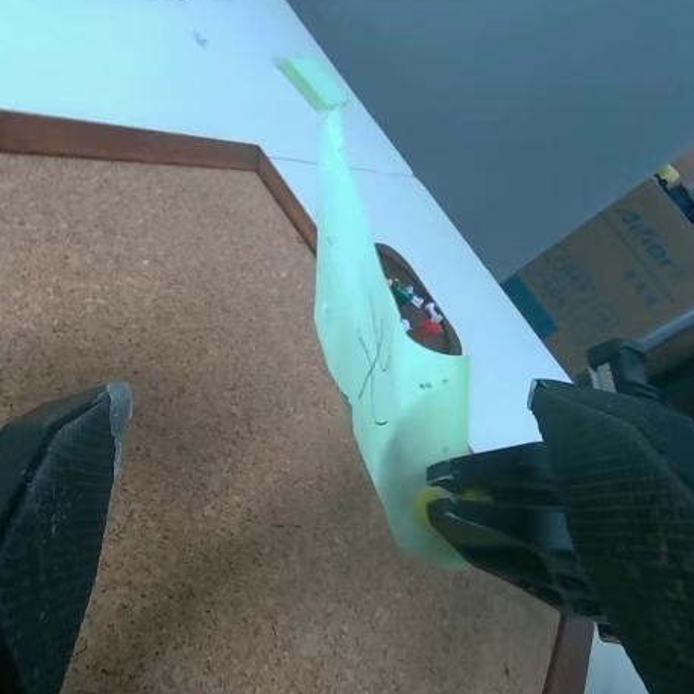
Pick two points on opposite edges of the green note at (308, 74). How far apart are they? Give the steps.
True size ~ 5.2 cm
Endpoints: (294, 58), (335, 105)
Apparent size = sqrt((335 - 294)**2 + (105 - 58)**2) = 62 px
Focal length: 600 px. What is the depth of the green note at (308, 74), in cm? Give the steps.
Depth = focal length * true size / apparent size = 600 * 5.2 / 62 = 50.3 cm
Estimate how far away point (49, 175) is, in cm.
19.7
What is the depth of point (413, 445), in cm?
12.3
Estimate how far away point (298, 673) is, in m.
0.15
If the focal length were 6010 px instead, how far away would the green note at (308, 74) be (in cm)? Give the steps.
Depth = focal length * true size / apparent size = 6010 * 5.2 / 62 = 504.1 cm
